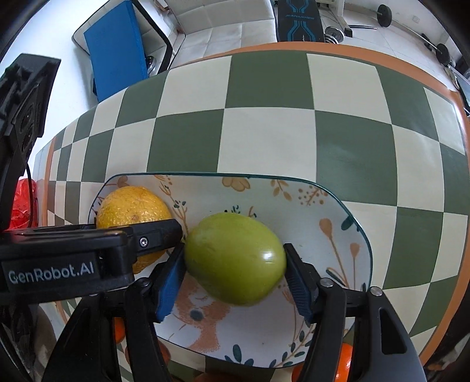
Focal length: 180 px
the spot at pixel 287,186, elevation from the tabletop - 2.6 cm.
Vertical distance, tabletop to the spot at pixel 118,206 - 5.9 cm.
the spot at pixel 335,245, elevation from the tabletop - 1.7 cm.
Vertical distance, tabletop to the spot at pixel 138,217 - 5.3 cm.
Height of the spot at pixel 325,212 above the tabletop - 2.3 cm.
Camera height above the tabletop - 13.9 cm.
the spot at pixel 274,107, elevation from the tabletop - 0.0 cm.
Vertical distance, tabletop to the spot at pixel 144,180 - 2.4 cm.
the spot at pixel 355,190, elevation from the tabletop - 0.0 cm.
